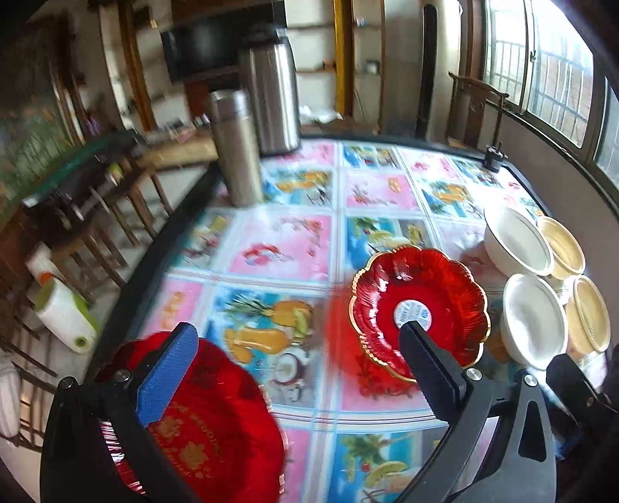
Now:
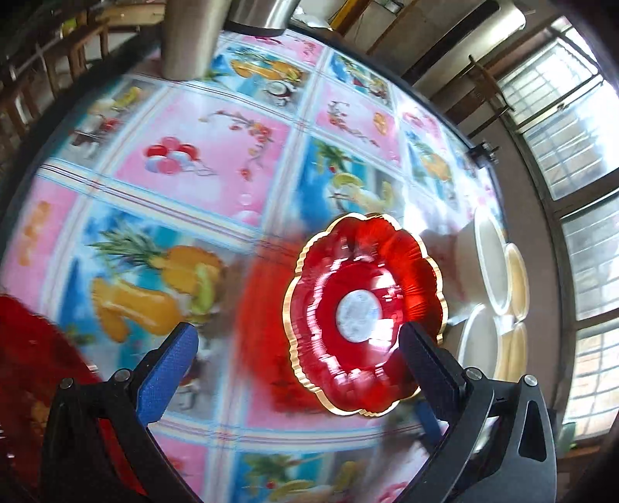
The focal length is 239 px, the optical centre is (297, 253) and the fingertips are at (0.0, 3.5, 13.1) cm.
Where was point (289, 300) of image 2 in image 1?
[353, 315]
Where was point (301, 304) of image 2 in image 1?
[363, 316]
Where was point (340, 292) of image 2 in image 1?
[392, 304]
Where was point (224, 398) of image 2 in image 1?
[322, 390]
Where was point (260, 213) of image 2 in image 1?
[327, 272]
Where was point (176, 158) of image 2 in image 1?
[265, 254]
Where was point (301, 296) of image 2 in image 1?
[362, 311]
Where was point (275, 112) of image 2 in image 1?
[318, 210]
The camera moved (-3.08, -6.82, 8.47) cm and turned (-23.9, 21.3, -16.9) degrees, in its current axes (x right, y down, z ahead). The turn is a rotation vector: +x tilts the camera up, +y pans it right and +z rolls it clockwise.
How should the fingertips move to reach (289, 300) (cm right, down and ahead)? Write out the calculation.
Match in image 1: (353, 315)
Lens distortion: small
With the camera's turn undone = (353, 315) rotated by (23.9, -21.3, 16.9) degrees = (258, 214)
Disparity in y = 214 - 300 = -86 px
Pixels from centre = 214 - 253 = -39 px
Depth = (focal length * move down - pixels from centre * move ahead) / disparity = (239 * (-6.82) - (-39) * 8.47) / (-86) = (-1629.98 - (-330.33)) / (-86) = -1299.65 / (-86) = 15.1 cm
Right of the camera = (x - centre x) * depth / focal length = (289 - 297) * 15.1 / 239 = -0.5 cm
Down from the camera = (y - centre y) * depth / focal length = (300 - 253) * 15.1 / 239 = 3.0 cm
Offset = (right, down, depth) - fingertips = (-0.5, 3.0, 15.1) - (0.0, 3.5, 13.1) = (-0.5, -0.5, 2.0) cm
Would closing now pinch that exact spot? no
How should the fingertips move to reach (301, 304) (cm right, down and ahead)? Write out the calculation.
Match in image 1: (363, 316)
Lens distortion: small
With the camera's turn undone = (363, 316) rotated by (23.9, -21.3, 16.9) degrees = (266, 217)
Disparity in y = 217 - 304 = -87 px
Pixels from centre = 217 - 253 = -36 px
Depth = (focal length * move down - pixels from centre * move ahead) / disparity = (239 * (-6.82) - (-36) * 8.47) / (-87) = (-1629.98 - (-304.92)) / (-87) = -1325.06 / (-87) = 15.2 cm
Right of the camera = (x - centre x) * depth / focal length = (301 - 297) * 15.2 / 239 = 0.3 cm
Down from the camera = (y - centre y) * depth / focal length = (304 - 253) * 15.2 / 239 = 3.2 cm
Offset = (right, down, depth) - fingertips = (0.3, 3.2, 15.2) - (0.0, 3.5, 13.1) = (0.3, -0.3, 2.1) cm
Would closing now pinch that exact spot? no
